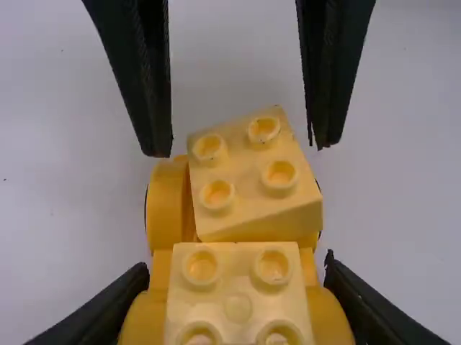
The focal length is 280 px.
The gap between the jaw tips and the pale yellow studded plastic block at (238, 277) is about 30 mm.
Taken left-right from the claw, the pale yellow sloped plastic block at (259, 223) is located 5 mm right.
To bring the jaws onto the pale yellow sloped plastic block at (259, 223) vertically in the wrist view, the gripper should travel 30 mm up.
